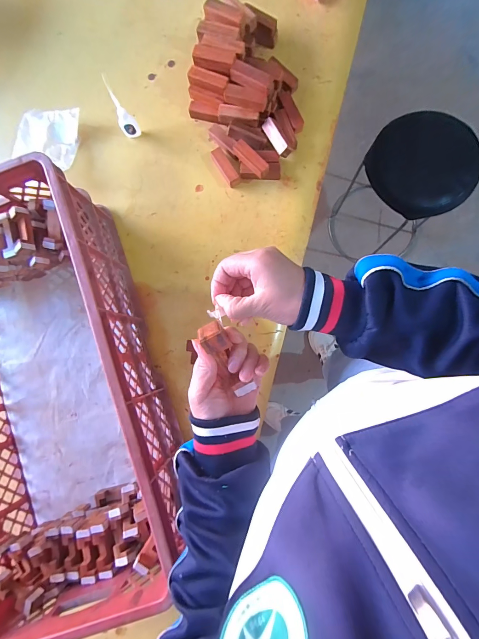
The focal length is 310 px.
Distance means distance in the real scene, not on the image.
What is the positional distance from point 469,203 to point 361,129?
0.534 m

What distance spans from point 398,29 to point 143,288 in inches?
64.38

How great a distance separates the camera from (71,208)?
0.464 metres

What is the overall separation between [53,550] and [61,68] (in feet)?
3.058

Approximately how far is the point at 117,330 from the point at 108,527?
0.998 ft

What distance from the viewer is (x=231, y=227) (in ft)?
1.977

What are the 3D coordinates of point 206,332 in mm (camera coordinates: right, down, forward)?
(-30, 11, 275)

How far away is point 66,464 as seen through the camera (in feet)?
1.881

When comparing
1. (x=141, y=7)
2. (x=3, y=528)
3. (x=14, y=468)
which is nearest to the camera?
(x=3, y=528)

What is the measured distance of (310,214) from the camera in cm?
60.3

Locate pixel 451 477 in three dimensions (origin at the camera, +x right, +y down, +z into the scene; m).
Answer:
(0.122, 0.091, 0.179)

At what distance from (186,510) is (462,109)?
5.379 ft

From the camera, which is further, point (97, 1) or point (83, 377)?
point (97, 1)

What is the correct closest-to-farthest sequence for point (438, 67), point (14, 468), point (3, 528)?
1. point (3, 528)
2. point (14, 468)
3. point (438, 67)

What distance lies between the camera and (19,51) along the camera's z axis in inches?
27.10

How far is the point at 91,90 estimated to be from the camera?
25.59 inches

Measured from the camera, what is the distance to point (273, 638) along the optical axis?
0.570 ft

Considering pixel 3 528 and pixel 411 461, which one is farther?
pixel 3 528

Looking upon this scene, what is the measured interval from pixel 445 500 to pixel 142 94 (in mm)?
807

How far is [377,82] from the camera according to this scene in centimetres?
128.0

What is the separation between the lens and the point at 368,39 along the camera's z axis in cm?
134.6

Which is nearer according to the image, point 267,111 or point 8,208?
point 8,208

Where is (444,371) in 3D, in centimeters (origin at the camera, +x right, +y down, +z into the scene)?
(18.3, 4.7, 27.6)
